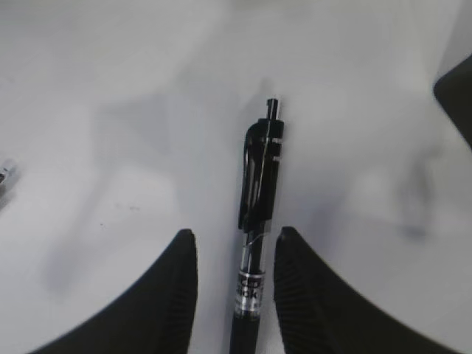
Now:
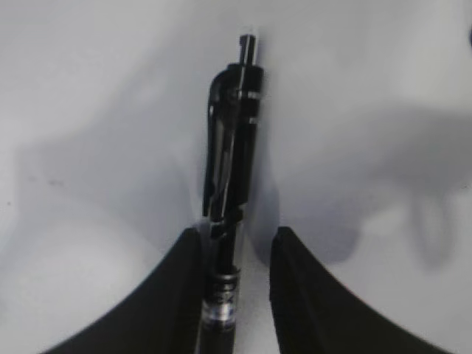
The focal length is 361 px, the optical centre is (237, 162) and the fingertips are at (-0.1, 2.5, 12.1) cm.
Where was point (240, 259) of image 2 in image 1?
[265, 263]
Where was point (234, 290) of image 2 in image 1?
[258, 287]
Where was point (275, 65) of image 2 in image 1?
[293, 118]
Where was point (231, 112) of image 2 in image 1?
[260, 153]
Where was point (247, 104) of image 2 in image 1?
[271, 147]
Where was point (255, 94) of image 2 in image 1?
[278, 140]
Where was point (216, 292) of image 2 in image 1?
[244, 287]
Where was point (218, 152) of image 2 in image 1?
[251, 182]
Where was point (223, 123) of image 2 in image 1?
[254, 161]
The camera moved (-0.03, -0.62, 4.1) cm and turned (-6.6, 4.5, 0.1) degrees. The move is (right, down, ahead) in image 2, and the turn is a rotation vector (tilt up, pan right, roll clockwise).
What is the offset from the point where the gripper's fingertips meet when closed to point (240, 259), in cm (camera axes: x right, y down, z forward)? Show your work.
In image 1: (265, 263)
Lens distortion: small
With the camera's turn undone = (265, 263) rotated by (6.6, -4.5, -0.1) degrees = (236, 219)
Disparity in y = 219 - 259 = -40 px
Pixels from centre = 219 - 162 = 57 px
Depth = (focal length · move down - pixels from centre · move ahead) / disparity = (361 · (-0.62) - 57 · 4.1) / (-40) = (-223.82 - 233.7) / (-40) = -457.52 / (-40) = 11.4 cm
Right of the camera = (x - centre x) · depth / focal length = (240 - 237) · 11.4 / 361 = 0.1 cm
Down from the camera = (y - centre y) · depth / focal length = (259 - 162) · 11.4 / 361 = 3.1 cm
Offset = (right, down, depth) - fingertips = (0.1, 3.1, 11.4) - (-0.1, 2.5, 12.1) = (0.2, 0.6, -0.7) cm
Would closing now pinch that exact spot? yes
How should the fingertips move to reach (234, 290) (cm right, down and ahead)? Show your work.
In image 1: (258, 287)
Lens distortion: small
With the camera's turn undone = (258, 287) rotated by (6.6, -4.5, -0.1) degrees = (230, 242)
Disparity in y = 242 - 290 = -48 px
Pixels from centre = 242 - 162 = 80 px
Depth = (focal length · move down - pixels from centre · move ahead) / disparity = (361 · (-0.62) - 80 · 4.1) / (-48) = (-223.82 - 328) / (-48) = -551.82 / (-48) = 11.5 cm
Right of the camera = (x - centre x) · depth / focal length = (234 - 237) · 11.5 / 361 = -0.1 cm
Down from the camera = (y - centre y) · depth / focal length = (290 - 162) · 11.5 / 361 = 4.1 cm
Offset = (right, down, depth) - fingertips = (-0.1, 4.1, 11.5) - (-0.1, 2.5, 12.1) = (0.0, 1.6, -0.6) cm
Would closing now pinch that exact spot? maybe
